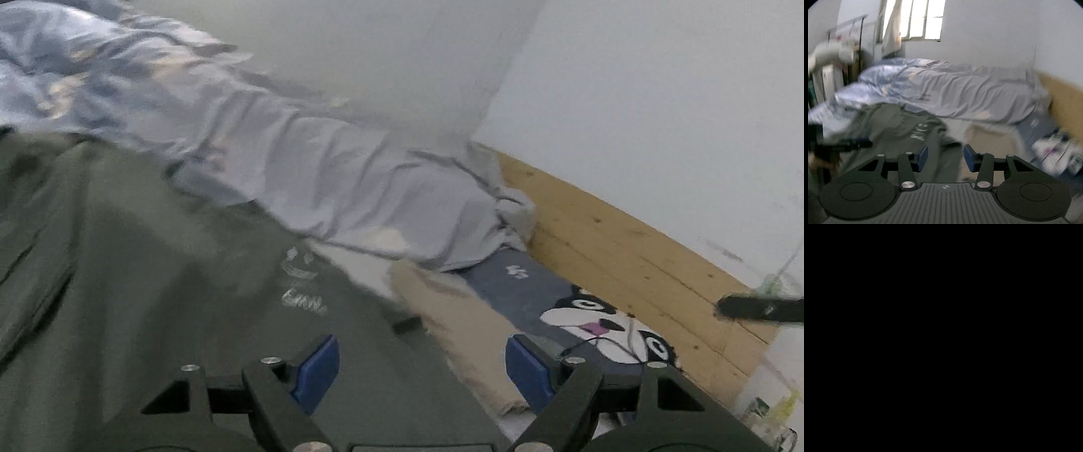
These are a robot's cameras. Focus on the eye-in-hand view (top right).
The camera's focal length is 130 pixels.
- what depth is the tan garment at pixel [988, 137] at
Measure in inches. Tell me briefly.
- The tan garment at pixel [988, 137] sits 24 in from the camera.
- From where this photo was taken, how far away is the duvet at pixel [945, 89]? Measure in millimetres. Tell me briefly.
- The range from the camera to the duvet at pixel [945, 89] is 985 mm.
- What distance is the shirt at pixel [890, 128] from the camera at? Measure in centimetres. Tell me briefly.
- Along the camera's viewing axis, the shirt at pixel [890, 128] is 55 cm out.
